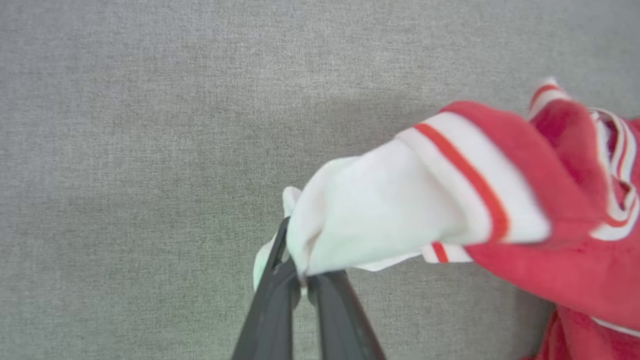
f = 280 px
<question>Depth of the surface at <444, 18> from the viewer? I need it in cm.</question>
<answer>21.8</answer>
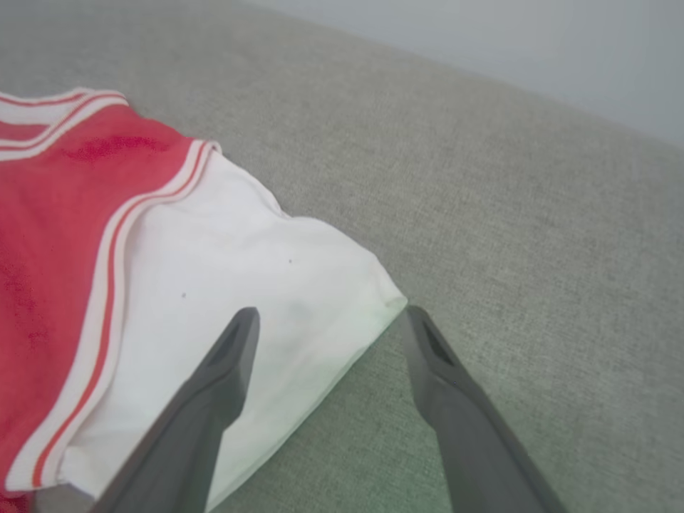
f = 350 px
<question>Depth of the surface at <435, 279> from the viewer? I need it in cm.</question>
<answer>16.7</answer>
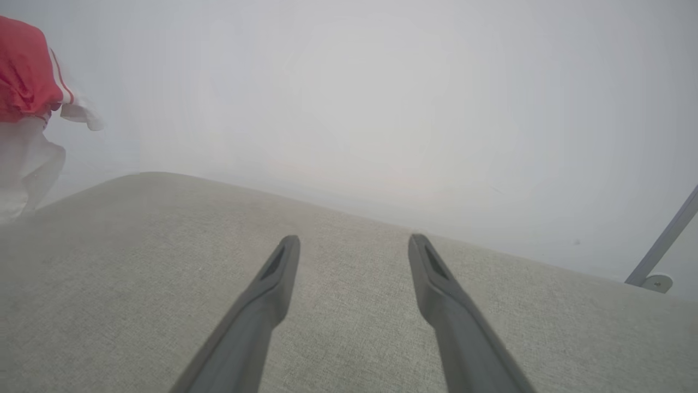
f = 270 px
<question>Depth of the surface at <419, 274> from the viewer? I need it in cm.</question>
<answer>8.9</answer>
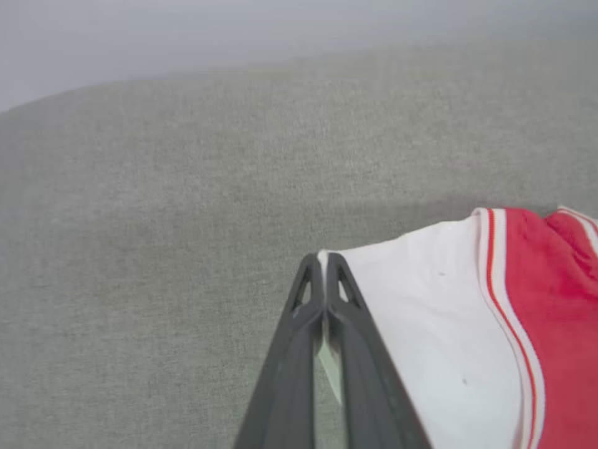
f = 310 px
<question>Depth of the surface at <321, 125> from the viewer? I need it in cm.</question>
<answer>22.9</answer>
